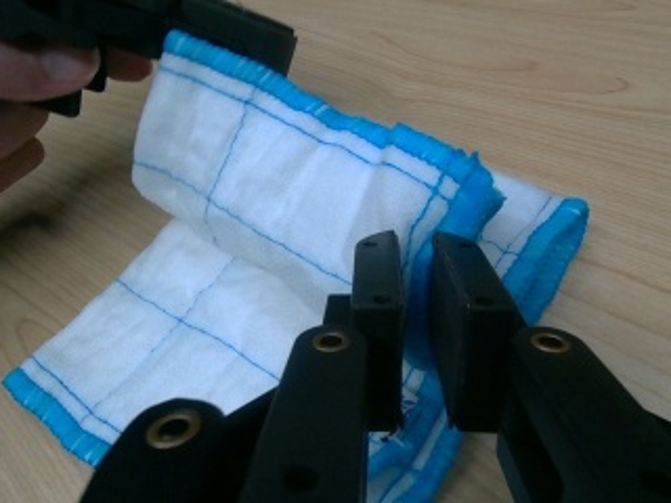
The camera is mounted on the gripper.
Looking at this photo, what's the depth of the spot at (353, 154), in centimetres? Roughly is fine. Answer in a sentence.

The spot at (353, 154) sits about 12 centimeters away.

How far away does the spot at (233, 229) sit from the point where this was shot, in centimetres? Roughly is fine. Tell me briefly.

Estimated at 14 centimeters.

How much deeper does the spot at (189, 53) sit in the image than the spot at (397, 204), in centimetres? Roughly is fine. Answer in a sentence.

I'd say 4 centimeters.

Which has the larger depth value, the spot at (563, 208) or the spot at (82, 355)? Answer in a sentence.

My answer is the spot at (82, 355).

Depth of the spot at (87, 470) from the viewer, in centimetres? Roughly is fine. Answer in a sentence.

Its depth is about 15 centimeters.

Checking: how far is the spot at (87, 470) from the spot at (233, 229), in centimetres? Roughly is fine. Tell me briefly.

About 9 centimeters, straight-line.

